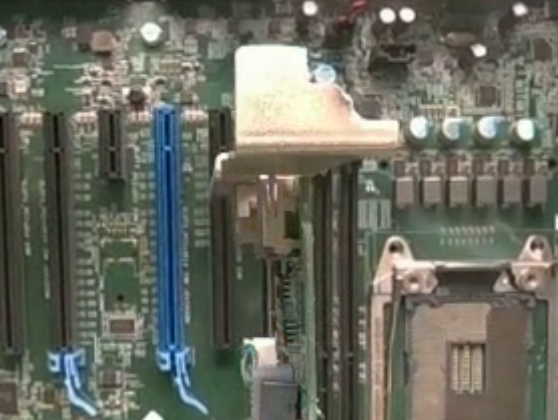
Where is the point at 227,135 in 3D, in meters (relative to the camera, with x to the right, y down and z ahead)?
(-0.019, -0.027, 0.300)

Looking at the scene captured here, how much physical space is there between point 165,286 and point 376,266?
8.2cm

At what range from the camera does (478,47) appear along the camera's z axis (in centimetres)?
30.6

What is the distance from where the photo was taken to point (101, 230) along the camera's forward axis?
0.300 m

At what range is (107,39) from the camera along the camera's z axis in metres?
0.303

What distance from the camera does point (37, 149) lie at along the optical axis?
11.76 inches

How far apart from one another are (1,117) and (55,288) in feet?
0.216

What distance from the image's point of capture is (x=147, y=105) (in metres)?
0.304

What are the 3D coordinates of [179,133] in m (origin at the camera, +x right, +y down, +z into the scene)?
(-0.037, -0.028, 0.301)

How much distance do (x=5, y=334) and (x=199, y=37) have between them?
134mm

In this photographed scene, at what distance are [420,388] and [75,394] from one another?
13.3 centimetres

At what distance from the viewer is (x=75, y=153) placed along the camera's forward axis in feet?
0.984

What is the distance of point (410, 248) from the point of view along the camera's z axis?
312mm

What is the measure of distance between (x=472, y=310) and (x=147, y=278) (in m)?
0.127

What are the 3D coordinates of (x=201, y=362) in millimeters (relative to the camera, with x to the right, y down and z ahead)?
(-30, 59, 301)

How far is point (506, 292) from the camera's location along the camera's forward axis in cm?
31.3

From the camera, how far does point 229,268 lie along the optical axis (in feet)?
0.983

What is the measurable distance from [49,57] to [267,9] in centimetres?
8.4
